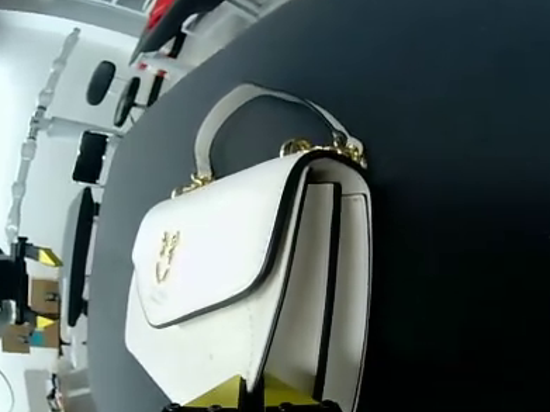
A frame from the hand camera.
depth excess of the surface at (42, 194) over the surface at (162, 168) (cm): 181
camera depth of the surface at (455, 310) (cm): 10
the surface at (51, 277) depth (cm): 206
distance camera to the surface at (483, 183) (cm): 11
